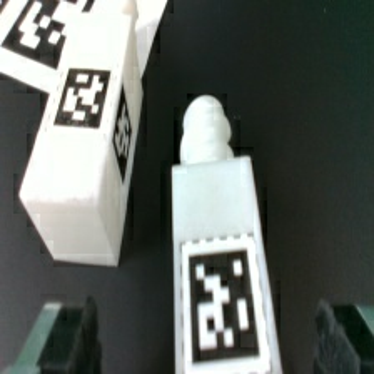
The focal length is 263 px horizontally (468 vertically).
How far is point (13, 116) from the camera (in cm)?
15.2
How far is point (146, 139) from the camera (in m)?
0.144
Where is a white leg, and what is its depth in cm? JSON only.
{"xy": [216, 251], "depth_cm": 8.6}
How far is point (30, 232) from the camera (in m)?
0.126
